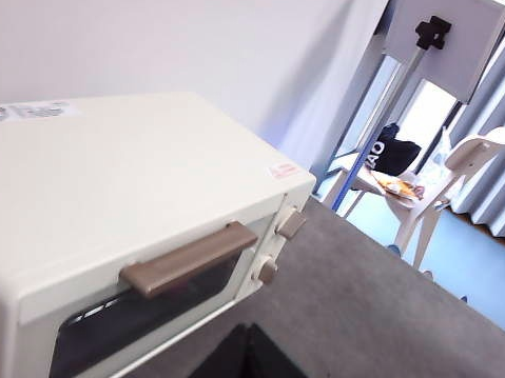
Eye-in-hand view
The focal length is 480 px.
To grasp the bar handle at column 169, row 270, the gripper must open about 2.6 centimetres.
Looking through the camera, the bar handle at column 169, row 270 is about 34.8 centimetres away.
